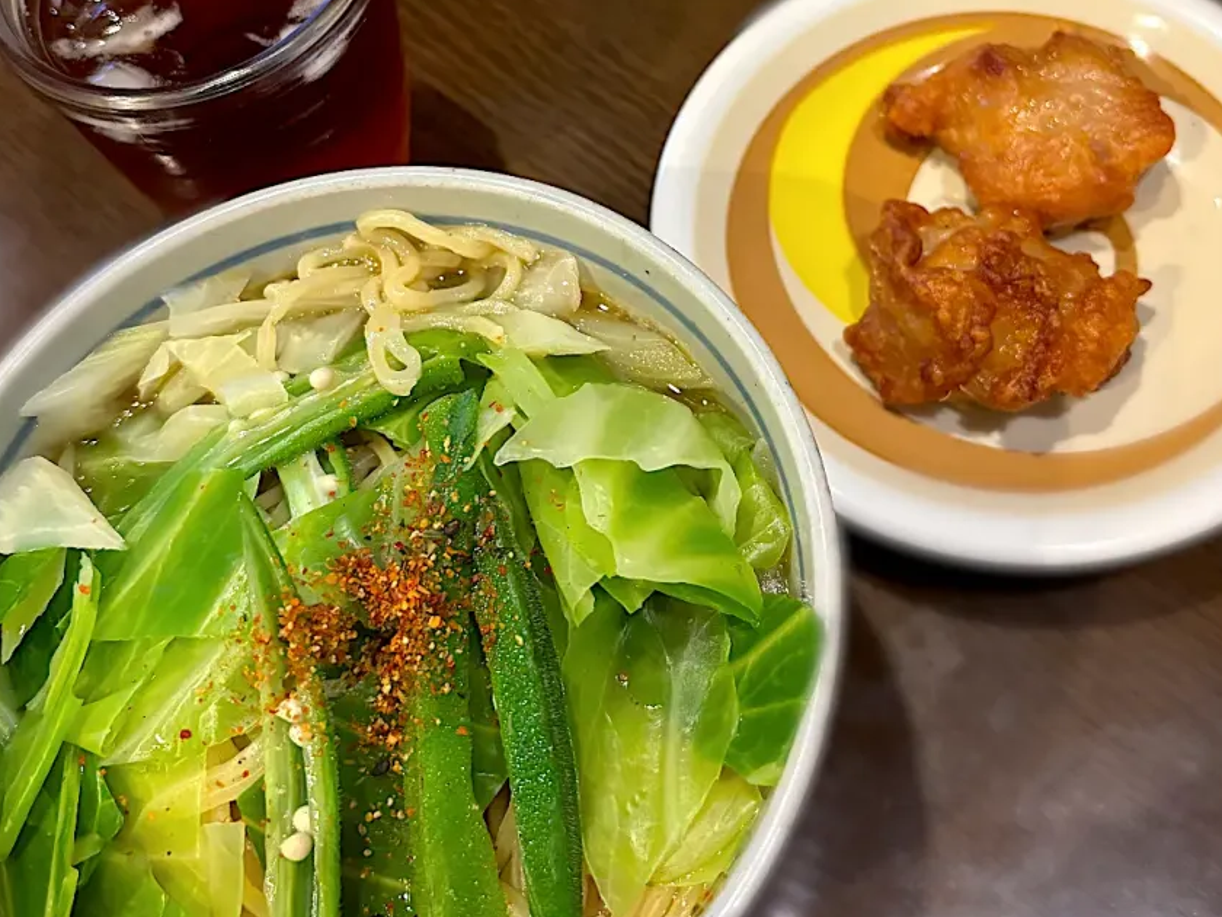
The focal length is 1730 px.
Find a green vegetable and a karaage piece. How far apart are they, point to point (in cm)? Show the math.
Green vegetable: pixel (450, 775), depth: about 30.4 cm
Karaage piece: pixel (985, 310), depth: about 40.3 cm
Gap in the image plane: about 13.7 cm
Depth gap = 40.3 - 30.4 = 9.9 cm
Distance = sqrt(gap in the image plane^2 + depth gap^2) = sqrt(13.7^2 + 9.9^2) = 16.9 cm
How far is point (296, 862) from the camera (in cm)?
29.5
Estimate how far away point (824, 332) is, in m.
0.429
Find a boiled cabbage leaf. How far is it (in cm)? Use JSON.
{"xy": [645, 732], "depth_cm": 31.5}
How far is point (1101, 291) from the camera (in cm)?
41.1
